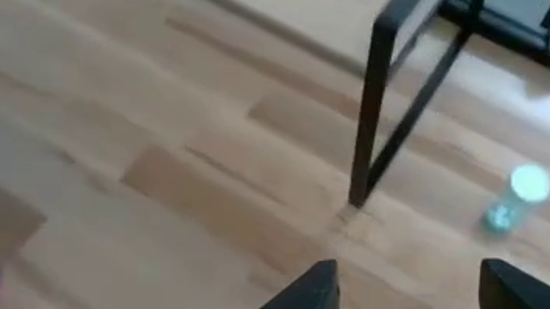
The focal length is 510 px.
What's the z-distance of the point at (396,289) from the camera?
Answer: The camera is 328 mm from the point at (396,289).
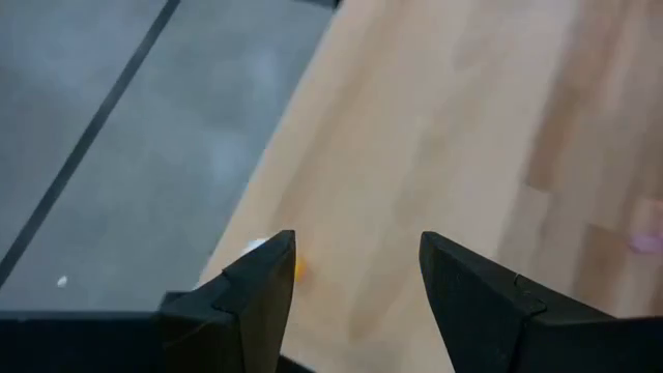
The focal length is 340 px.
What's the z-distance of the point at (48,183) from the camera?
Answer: The camera is 1461 mm from the point at (48,183).
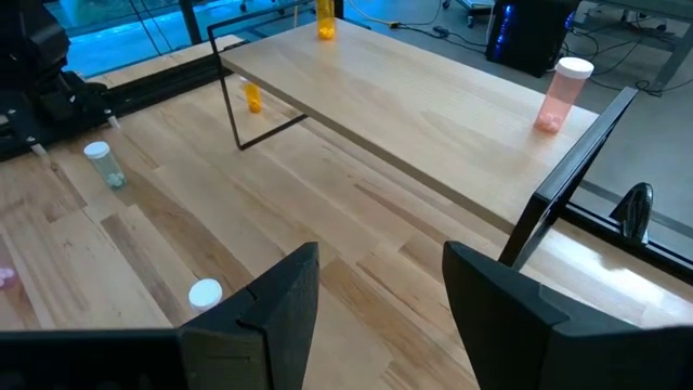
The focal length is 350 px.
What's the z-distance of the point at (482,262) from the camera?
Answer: The camera is 88 mm from the point at (482,262).
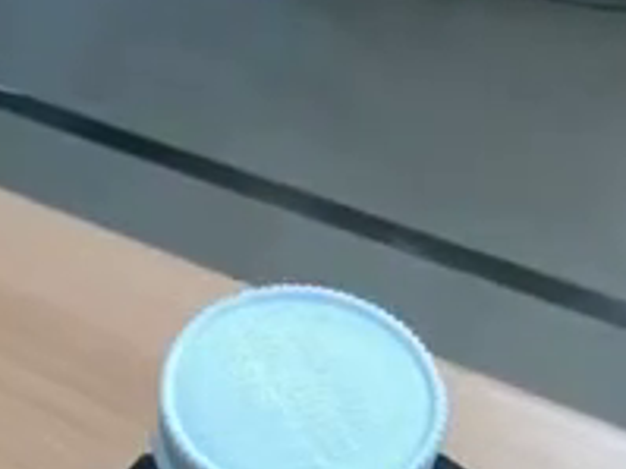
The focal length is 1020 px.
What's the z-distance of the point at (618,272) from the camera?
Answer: The camera is 1929 mm from the point at (618,272).
